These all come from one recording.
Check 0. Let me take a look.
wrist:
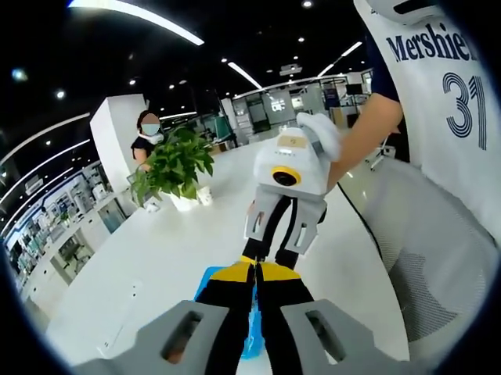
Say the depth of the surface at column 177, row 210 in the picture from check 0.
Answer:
738 mm
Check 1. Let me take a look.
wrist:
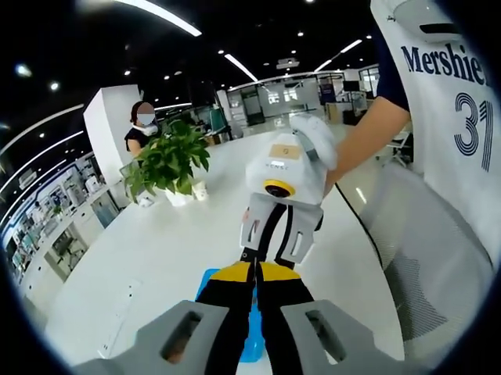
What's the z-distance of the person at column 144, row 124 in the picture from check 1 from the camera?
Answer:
1220 mm
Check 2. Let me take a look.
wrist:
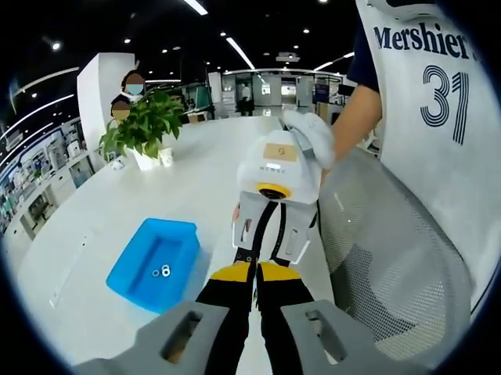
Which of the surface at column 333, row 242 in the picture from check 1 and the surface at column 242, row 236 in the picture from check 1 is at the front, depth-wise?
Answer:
The surface at column 242, row 236 in the picture from check 1
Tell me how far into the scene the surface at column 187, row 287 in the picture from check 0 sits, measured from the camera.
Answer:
311 mm
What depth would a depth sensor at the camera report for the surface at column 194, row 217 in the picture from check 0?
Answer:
622 mm
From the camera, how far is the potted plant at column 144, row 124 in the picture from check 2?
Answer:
450 mm
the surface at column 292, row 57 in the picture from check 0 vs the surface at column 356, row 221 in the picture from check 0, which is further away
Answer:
The surface at column 292, row 57 in the picture from check 0
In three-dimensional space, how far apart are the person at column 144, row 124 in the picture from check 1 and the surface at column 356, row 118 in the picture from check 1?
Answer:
5250 mm
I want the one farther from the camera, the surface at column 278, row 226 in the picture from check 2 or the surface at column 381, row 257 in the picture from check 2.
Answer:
The surface at column 278, row 226 in the picture from check 2
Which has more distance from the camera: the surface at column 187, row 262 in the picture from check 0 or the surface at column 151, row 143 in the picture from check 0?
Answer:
The surface at column 151, row 143 in the picture from check 0
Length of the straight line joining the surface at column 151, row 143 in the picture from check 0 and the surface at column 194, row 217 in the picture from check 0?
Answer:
1160 mm
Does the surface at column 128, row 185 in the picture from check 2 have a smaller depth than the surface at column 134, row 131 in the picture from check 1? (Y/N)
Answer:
Y
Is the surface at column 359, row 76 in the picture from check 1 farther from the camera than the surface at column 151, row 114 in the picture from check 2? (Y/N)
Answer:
Y
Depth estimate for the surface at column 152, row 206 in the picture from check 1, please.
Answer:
758 mm
